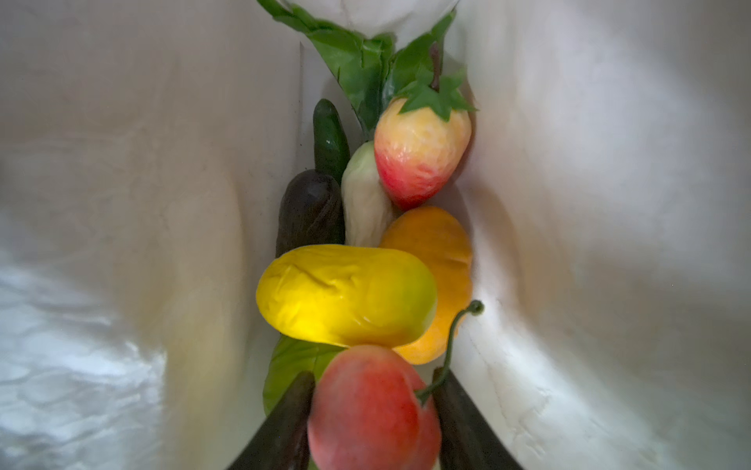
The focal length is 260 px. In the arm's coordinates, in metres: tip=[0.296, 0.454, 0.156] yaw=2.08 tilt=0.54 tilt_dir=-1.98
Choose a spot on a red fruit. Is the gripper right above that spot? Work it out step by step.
Red fruit: at (362, 410)
Where the gripper would land: (372, 383)
Gap right in the image ≈ 0.005 m (measured parallel to the ground, though from here the point appears left of the landing spot)
Gap up in the image ≈ 0.005 m (measured parallel to the ground, though from here the point appears below the landing spot)
Image right, in the arm's axes = (cos(yaw), sin(yaw)) = (cos(2.08), sin(2.08)) = (-0.487, 0.873)
Image up, in the arm's axes = (-sin(yaw), cos(yaw)) = (-0.873, -0.487)
Move = gap right * image right + gap up * image up = 0.005 * (-0.487, 0.873) + 0.005 * (-0.873, -0.487) = (-0.007, 0.002) m
Target = tip + move = (0.296, 0.454) + (-0.007, 0.002) = (0.289, 0.456) m
Distance to move = sqrt((-0.007)^2 + 0.002^2) = 0.007 m
Lined up (within 0.02 m)? 0.007 < 0.02, so yes
